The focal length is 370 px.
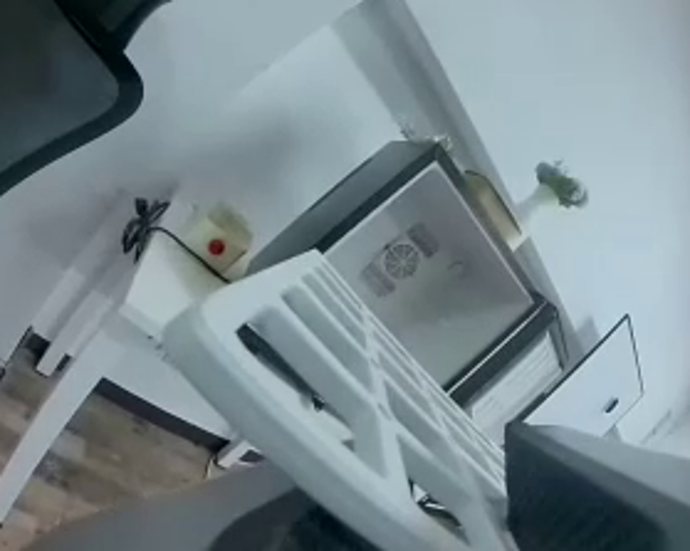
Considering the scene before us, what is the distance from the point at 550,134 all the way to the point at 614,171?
404 millimetres

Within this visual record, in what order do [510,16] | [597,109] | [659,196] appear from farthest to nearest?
[659,196], [597,109], [510,16]

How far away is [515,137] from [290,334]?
3.592ft

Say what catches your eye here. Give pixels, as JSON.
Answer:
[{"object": "shelf", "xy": [347, 361]}]

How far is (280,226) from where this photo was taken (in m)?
1.024

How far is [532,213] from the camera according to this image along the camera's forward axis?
787mm

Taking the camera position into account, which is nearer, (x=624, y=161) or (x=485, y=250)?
(x=485, y=250)

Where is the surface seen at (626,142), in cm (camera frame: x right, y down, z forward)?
(103.3, -51.0, 107.6)

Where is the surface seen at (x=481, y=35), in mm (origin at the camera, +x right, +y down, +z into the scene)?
(319, -624, 804)

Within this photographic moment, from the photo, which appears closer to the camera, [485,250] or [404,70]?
[485,250]

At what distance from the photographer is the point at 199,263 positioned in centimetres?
73.9

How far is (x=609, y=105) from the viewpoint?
3.230 ft

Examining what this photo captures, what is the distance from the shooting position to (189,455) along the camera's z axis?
51.08 inches

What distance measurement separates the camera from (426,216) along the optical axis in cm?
79.6

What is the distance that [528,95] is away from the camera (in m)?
0.911

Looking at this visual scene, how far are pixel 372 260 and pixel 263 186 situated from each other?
36.8 centimetres

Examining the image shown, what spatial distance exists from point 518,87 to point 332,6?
1.848 ft

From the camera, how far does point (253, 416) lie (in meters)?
0.065
